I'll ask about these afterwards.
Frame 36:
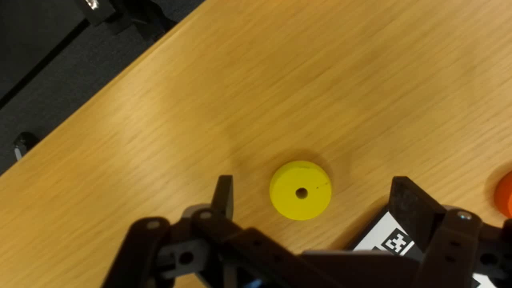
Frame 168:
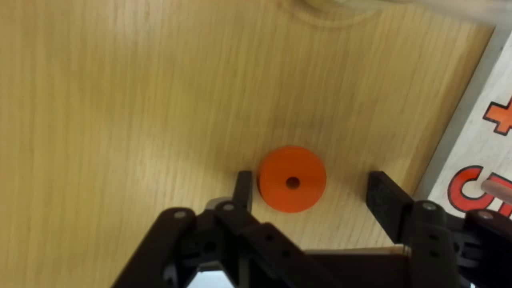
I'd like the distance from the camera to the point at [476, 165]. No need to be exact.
About 152mm.
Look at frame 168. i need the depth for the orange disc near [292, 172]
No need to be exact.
Roughly 152mm from the viewpoint.
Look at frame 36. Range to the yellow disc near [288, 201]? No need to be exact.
About 174mm from the camera.
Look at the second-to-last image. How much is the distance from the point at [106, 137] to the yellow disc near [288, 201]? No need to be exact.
Around 112mm.
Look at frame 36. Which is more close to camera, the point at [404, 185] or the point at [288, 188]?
The point at [404, 185], it seems.
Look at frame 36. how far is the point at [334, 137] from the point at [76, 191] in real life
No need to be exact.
The distance is about 159mm.
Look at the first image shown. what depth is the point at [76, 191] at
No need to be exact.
That's 179mm.
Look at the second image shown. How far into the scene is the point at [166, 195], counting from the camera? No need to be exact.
Roughly 162mm from the viewpoint.
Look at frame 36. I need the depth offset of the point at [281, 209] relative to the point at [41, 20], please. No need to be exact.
I'd say -51mm.
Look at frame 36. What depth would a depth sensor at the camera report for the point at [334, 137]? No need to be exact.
171mm or so.
